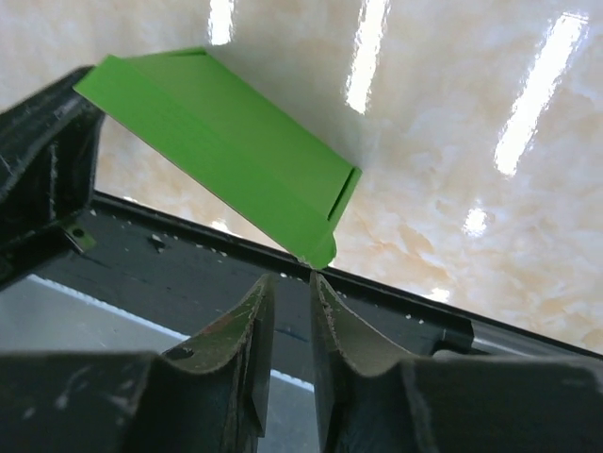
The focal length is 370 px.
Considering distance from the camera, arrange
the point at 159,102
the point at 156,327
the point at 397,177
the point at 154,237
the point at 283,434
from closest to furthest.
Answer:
1. the point at 159,102
2. the point at 397,177
3. the point at 154,237
4. the point at 156,327
5. the point at 283,434

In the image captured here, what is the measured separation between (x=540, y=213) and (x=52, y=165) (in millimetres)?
266

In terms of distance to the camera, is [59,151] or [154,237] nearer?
[59,151]

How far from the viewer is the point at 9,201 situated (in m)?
0.174

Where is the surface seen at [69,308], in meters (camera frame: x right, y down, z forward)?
(-0.267, 0.090, 0.421)

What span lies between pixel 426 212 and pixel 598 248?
100 millimetres

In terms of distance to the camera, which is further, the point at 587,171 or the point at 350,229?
the point at 350,229

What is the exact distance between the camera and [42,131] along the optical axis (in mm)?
157

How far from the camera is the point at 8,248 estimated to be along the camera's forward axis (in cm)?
17.8

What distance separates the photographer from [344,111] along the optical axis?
0.223 m

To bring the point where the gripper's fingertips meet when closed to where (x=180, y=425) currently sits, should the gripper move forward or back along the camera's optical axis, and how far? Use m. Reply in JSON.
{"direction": "back", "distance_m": 0.114}

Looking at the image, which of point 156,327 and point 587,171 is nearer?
point 587,171

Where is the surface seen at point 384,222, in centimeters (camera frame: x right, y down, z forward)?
(5.7, -0.5, 25.1)

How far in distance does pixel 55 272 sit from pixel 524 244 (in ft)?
1.434

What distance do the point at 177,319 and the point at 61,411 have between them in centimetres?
35.9

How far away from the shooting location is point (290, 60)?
218 millimetres

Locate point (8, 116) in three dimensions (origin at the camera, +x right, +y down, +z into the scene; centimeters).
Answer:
(-12.3, -4.7, 15.3)

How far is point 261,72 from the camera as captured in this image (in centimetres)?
22.7

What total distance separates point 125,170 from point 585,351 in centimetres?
36.9

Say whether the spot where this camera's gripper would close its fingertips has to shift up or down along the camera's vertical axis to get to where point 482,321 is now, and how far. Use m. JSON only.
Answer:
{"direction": "down", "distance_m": 0.048}

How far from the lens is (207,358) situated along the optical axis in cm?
6.8

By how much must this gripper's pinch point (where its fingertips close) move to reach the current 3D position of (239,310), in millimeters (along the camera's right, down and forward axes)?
(-13, 2, -48)

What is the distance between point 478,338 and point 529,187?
12.2cm

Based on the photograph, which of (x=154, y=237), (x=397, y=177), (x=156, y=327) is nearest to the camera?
(x=397, y=177)

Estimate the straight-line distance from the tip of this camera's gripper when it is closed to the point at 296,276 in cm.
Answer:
15.1

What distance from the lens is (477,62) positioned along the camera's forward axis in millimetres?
190

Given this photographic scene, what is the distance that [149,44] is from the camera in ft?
0.791
